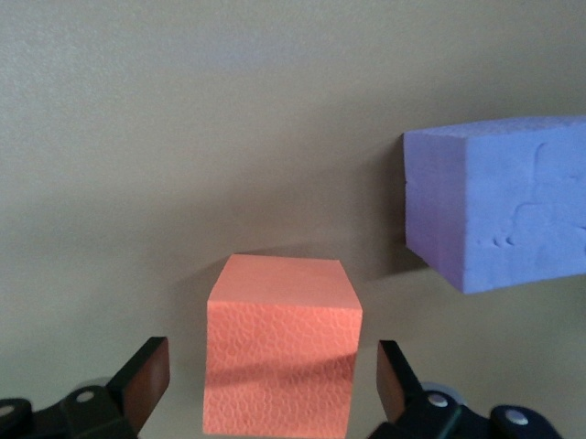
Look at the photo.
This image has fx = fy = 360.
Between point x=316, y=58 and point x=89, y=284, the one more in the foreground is point x=316, y=58.
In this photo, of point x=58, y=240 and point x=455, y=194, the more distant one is point x=58, y=240.
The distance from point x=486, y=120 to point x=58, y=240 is 22.3 cm.
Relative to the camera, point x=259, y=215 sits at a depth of 18.1 cm.
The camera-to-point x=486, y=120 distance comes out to 17.5 cm.
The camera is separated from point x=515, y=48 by 16.4 cm.
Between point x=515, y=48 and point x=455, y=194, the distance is 8.8 cm.
